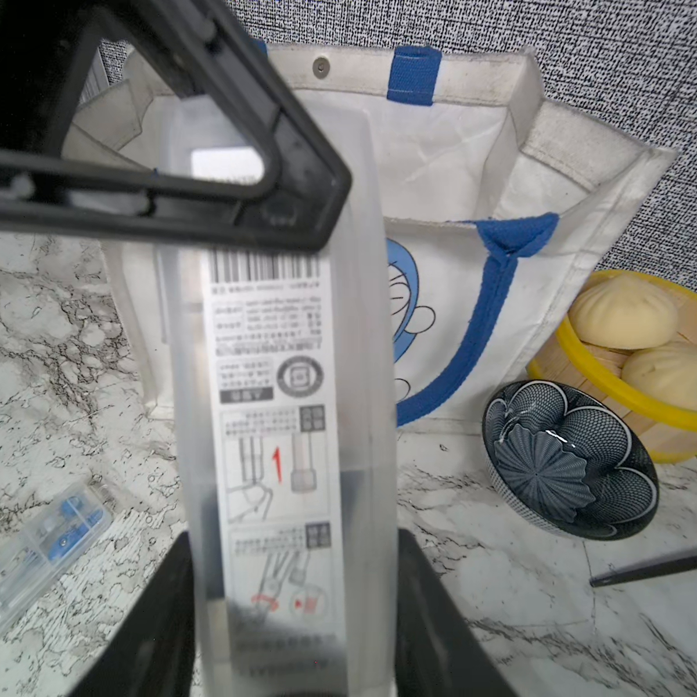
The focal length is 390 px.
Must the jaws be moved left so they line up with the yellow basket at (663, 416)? no
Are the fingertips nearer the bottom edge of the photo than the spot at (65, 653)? no
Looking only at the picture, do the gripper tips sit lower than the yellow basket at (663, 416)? yes
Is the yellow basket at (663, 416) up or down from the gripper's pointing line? down
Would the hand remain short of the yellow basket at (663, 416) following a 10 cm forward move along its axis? yes
